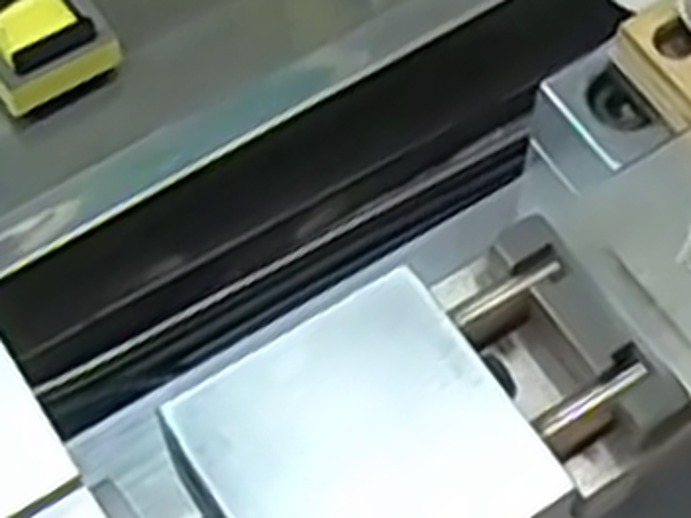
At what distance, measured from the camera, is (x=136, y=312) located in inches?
11.67

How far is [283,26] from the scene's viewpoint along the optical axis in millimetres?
317

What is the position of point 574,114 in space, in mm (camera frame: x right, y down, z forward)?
(37, -23, 226)

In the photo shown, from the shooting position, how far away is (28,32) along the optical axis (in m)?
0.28

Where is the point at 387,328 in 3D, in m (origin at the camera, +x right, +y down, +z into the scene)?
(0.006, 0.009, 0.194)

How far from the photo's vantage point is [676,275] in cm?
20.7

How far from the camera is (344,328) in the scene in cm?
19.5

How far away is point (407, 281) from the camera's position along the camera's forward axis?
19.7cm

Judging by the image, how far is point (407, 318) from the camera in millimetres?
195

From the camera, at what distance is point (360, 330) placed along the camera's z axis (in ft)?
0.64

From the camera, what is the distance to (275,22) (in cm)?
31.7

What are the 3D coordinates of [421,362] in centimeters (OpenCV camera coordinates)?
(1.0, 1.4, 19.3)

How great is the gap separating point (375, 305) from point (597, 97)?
0.199 ft
